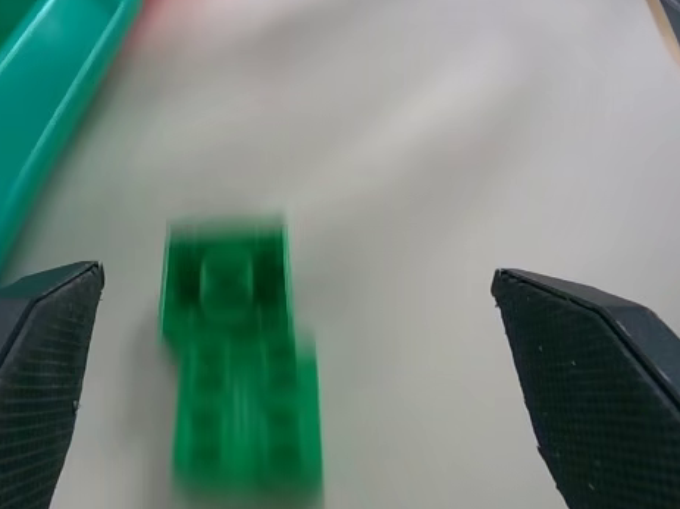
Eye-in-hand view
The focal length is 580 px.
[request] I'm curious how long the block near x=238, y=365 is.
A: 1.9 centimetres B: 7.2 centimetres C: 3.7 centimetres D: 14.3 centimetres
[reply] B
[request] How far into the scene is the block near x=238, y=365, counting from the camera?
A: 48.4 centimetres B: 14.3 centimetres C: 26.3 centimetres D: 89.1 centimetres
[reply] B
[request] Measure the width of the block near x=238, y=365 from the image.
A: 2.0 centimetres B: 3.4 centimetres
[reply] B
